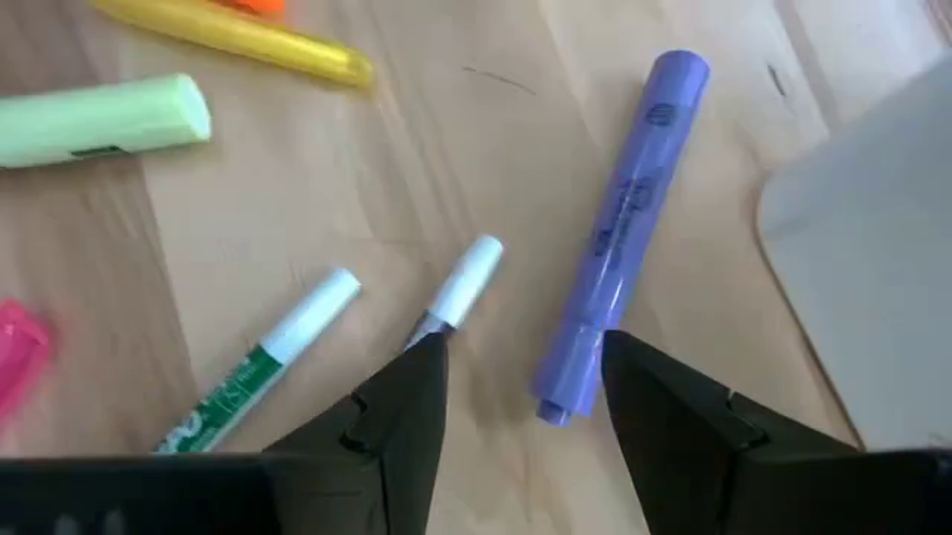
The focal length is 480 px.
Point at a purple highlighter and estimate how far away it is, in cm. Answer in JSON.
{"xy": [618, 237], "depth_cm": 14.3}
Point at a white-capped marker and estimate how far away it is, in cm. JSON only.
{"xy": [452, 290], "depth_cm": 14.2}
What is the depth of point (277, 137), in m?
0.146
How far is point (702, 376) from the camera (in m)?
0.081
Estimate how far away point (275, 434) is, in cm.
13.2
